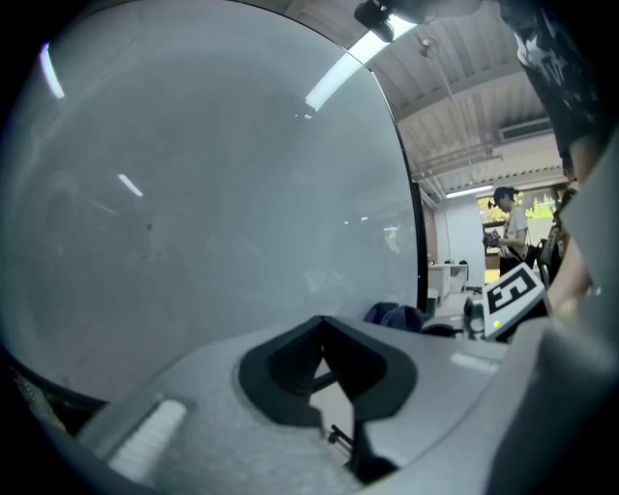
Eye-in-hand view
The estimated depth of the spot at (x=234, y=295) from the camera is 0.122 m.
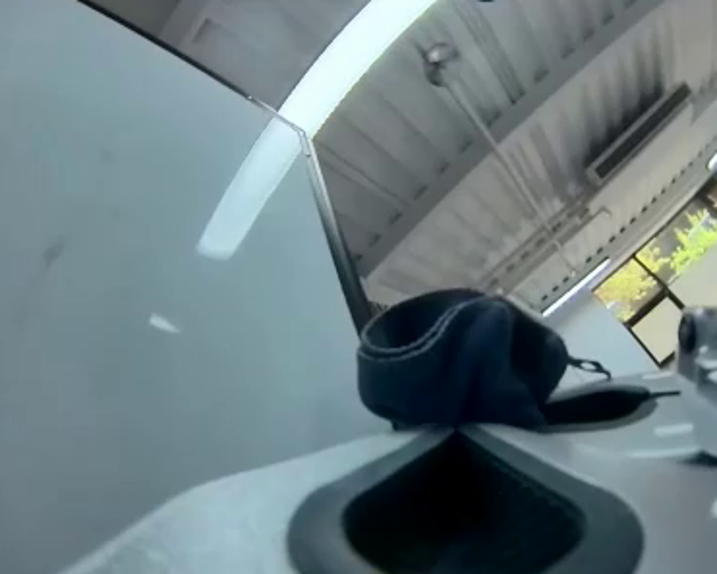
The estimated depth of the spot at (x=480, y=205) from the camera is 2.157 m.
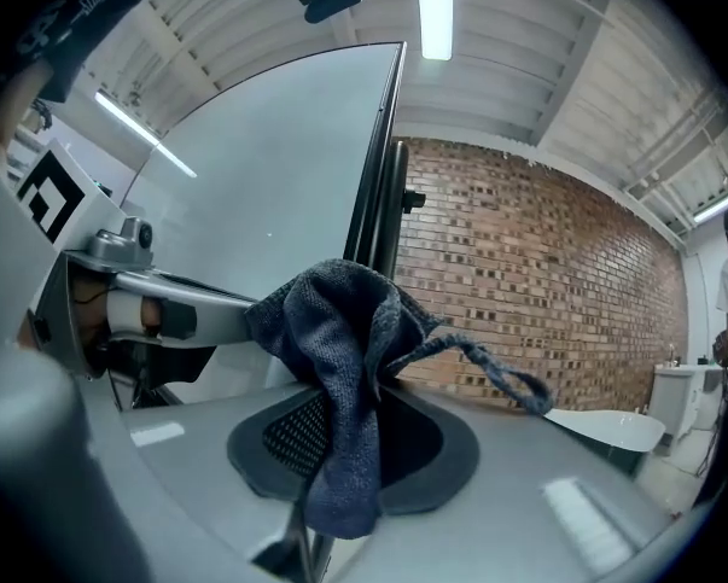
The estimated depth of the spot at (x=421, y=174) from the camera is 1.139 m.
